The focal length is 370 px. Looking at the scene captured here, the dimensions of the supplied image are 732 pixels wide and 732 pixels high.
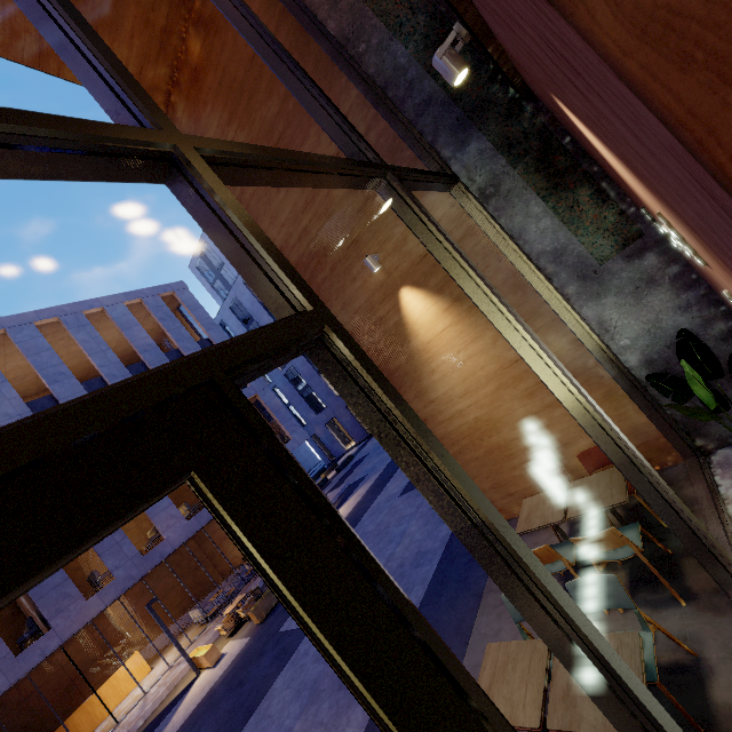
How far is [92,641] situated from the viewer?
17188mm

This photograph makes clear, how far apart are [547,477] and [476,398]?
57.5 inches

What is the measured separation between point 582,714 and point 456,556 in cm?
514

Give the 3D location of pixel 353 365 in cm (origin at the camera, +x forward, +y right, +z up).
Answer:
(149, -5, 0)

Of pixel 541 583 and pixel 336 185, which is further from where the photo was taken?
pixel 336 185

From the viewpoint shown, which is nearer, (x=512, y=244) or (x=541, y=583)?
(x=541, y=583)

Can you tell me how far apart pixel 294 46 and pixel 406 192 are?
12.8 ft

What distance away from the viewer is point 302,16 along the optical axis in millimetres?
4914

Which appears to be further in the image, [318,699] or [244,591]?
[244,591]

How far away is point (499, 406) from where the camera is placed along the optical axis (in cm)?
561

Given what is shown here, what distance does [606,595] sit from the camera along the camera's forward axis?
2.99m

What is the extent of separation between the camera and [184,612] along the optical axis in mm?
19766

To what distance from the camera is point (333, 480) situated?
28141mm

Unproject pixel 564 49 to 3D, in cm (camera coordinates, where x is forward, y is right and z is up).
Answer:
(110, 60, 95)

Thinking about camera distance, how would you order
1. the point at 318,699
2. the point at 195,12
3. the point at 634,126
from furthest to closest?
the point at 318,699
the point at 195,12
the point at 634,126

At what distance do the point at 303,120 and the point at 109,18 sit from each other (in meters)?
3.21

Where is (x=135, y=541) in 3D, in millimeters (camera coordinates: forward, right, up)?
(20156, -12692, -9669)

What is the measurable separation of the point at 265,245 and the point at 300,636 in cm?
1064

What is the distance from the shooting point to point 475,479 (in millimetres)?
6324

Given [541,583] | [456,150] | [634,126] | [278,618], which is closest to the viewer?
[634,126]

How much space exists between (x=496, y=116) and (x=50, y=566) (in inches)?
210

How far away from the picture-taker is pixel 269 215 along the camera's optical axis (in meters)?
6.47

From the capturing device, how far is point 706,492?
395 centimetres
